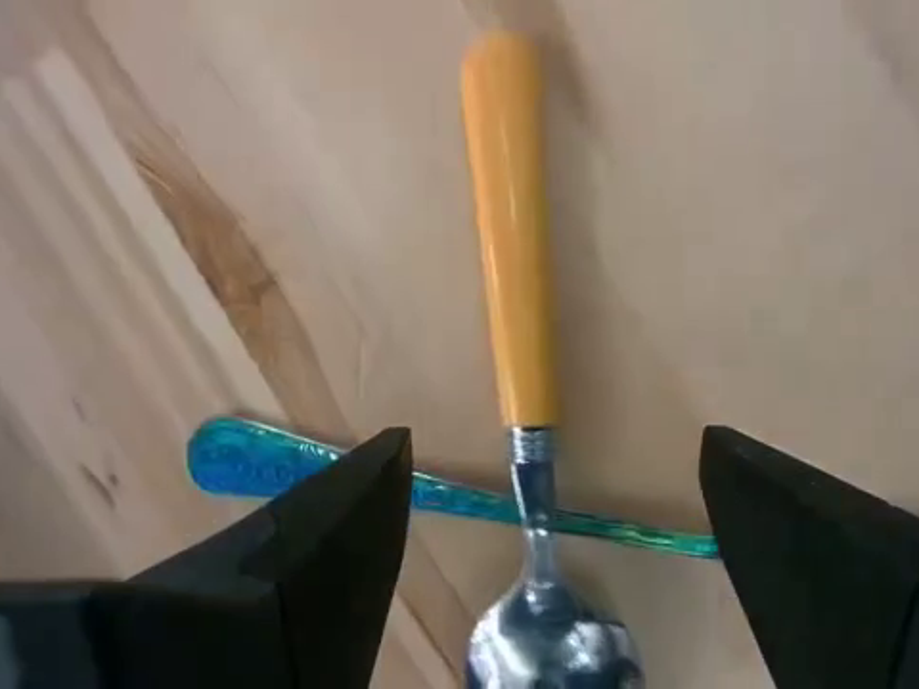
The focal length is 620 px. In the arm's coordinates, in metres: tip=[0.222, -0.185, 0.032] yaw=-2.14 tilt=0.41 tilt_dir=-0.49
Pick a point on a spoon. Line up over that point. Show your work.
Spoon: at (508, 249)
Going straight down, the gripper lands at: (555, 436)
Gap right in the picture ≈ -0.012 m
Gap up in the picture ≈ 0.046 m
Picture right, in the arm's axes = (cos(yaw), sin(yaw)) = (cos(-2.14), sin(-2.14)) = (-0.539, -0.842)
Picture up, in the arm's axes = (-sin(yaw), cos(yaw)) = (0.842, -0.539)
Move = gap right × picture right + gap up × picture up = -0.012 × (-0.539, -0.842) + 0.046 × (0.842, -0.539) = (0.045, -0.015) m
Target = tip + move = (0.222, -0.185) + (0.045, -0.015) = (0.267, -0.200) m
Distance to move = √(0.045² + (-0.015)²) = 0.047 m
Lined up to begin with (within 0.02 m)? 0.047 ≥ 0.02, so no
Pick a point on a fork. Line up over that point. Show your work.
Fork: at (267, 462)
Going straight down, the gripper lands at: (555, 436)
Gap right in the picture ≈ -0.074 m
Gap up in the picture ≈ -0.007 m
Picture right, in the arm's axes = (cos(yaw), sin(yaw)) = (cos(-2.14), sin(-2.14)) = (-0.539, -0.842)
Picture up, in the arm's axes = (-sin(yaw), cos(yaw)) = (0.842, -0.539)
Move = gap right × picture right + gap up × picture up = -0.074 × (-0.539, -0.842) + (-0.007) × (0.842, -0.539) = (0.034, 0.066) m
Target = tip + move = (0.222, -0.185) + (0.034, 0.066) = (0.256, -0.119) m
Distance to move = √(0.034² + 0.066²) = 0.074 m
Lined up to begin with (within 0.02 m)? 0.074 ≥ 0.02, so no
